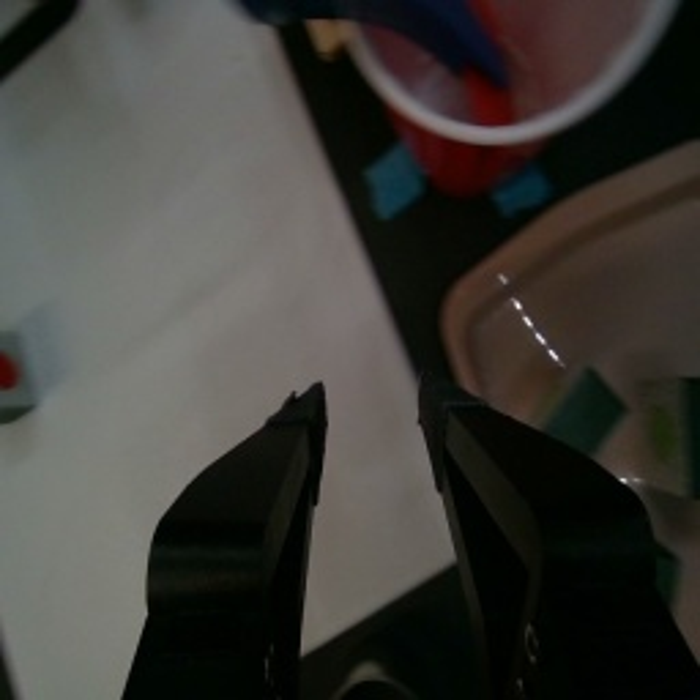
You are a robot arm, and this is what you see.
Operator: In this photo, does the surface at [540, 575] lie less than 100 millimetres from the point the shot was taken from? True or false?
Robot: True.
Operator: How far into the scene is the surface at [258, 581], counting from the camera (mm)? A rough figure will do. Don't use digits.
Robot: Seventy millimetres.
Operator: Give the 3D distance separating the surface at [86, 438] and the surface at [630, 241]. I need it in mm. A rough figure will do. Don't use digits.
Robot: Three hundred twenty-seven millimetres.
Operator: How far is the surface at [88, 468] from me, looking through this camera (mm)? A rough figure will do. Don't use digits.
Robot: Two hundred sixty-eight millimetres.
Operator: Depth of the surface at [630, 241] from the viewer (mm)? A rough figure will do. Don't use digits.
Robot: Two hundred sixteen millimetres.
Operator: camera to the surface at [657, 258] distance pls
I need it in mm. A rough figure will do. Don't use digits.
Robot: Two hundred thirteen millimetres.
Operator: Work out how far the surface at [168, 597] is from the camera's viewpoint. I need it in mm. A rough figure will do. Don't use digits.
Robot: Seventy millimetres.
